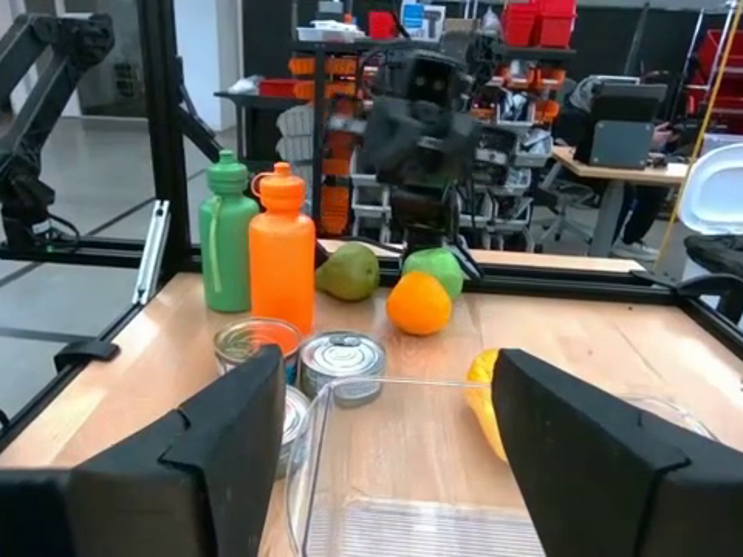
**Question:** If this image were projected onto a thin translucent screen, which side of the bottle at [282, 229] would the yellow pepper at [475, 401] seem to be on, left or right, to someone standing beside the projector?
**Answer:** Right.

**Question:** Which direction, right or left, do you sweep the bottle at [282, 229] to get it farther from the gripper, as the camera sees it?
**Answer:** Left.

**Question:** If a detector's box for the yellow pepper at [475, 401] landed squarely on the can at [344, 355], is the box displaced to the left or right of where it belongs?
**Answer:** Left.

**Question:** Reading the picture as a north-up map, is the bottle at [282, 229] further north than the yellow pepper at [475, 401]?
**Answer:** Yes.

